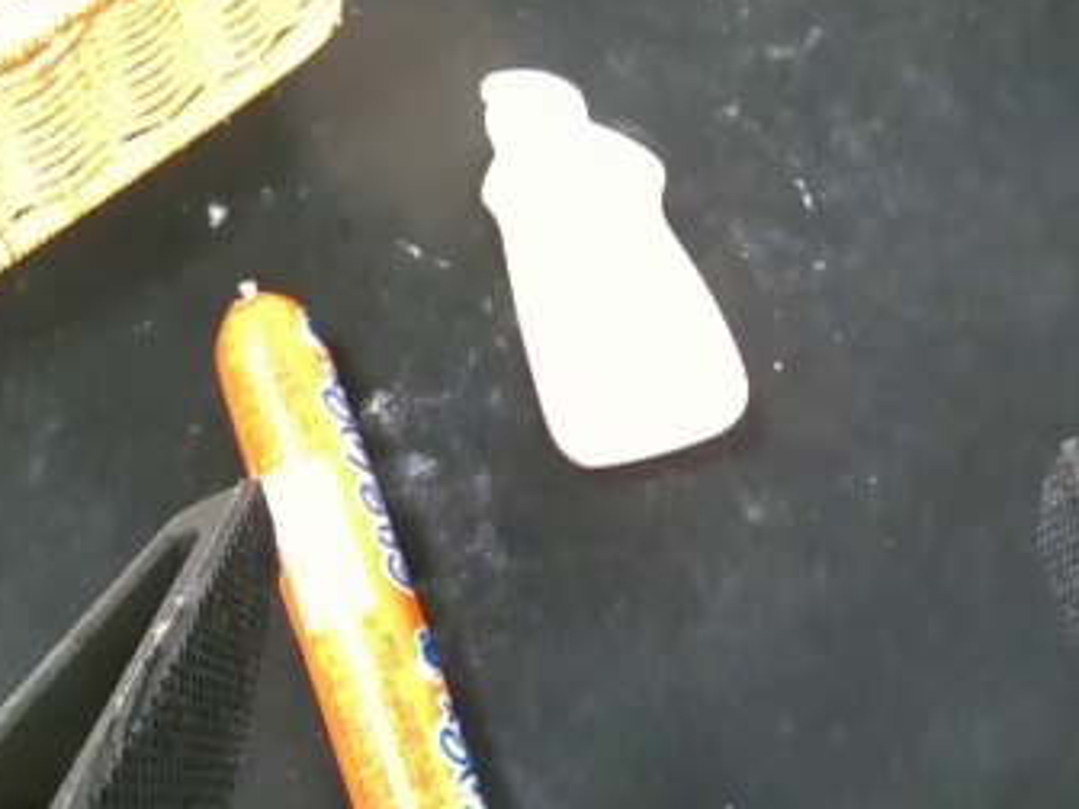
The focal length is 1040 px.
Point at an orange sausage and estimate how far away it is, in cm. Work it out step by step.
Position in the image: (361, 617)
Opposite edges: (299, 650), (421, 610)
Span in pixels = sqrt((421 - 299)^2 + (650 - 610)^2) = 128 px
Physical span ≈ 3.0 cm
Depth = focal length * physical span / span in pixels = 1040 * 3.0 / 128 = 24.4 cm
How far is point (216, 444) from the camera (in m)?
0.28
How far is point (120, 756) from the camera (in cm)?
7.7
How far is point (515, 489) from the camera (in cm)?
28.2
